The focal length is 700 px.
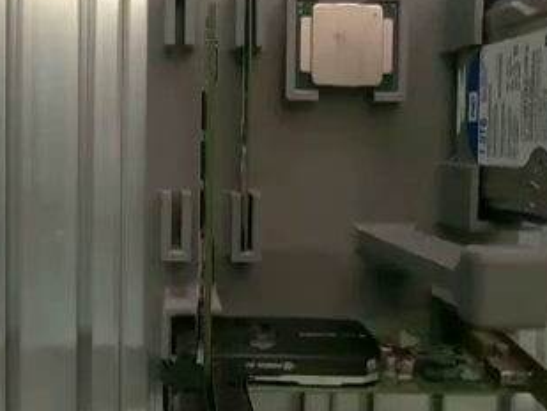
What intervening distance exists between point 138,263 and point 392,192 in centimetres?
14.4

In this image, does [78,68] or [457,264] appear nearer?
[457,264]

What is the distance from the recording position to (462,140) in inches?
15.13

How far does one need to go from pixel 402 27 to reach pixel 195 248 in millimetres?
160

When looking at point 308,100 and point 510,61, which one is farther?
point 308,100

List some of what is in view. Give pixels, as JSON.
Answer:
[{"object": "ram stick", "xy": [208, 193]}]

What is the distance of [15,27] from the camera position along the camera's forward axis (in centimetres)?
36.2

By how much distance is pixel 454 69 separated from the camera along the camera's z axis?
0.395 meters

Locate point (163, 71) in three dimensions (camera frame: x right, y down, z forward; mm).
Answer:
(-59, -72, 370)

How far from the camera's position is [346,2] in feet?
1.254

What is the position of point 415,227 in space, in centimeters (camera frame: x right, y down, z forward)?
(7.7, 1.2, 39.9)

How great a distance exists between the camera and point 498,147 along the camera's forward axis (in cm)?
34.8

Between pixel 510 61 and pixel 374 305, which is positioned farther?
pixel 374 305

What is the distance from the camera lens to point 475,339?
14.43 inches

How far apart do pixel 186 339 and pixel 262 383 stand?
0.043 meters

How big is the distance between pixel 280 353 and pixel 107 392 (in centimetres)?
12.2

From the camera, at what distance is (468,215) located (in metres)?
0.367

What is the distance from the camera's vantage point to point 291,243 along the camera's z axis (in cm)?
38.8
